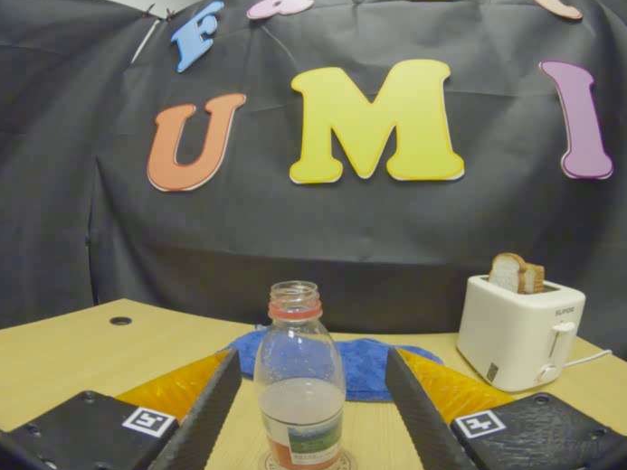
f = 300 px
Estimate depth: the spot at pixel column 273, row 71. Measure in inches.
25.8 in
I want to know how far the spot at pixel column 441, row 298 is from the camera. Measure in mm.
534 mm
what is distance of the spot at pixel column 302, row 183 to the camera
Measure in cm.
61.0 cm
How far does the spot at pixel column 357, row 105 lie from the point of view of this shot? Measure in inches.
22.1 in
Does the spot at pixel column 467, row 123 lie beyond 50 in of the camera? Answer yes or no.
No
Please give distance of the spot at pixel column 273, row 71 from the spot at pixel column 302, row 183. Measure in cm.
37.9 cm
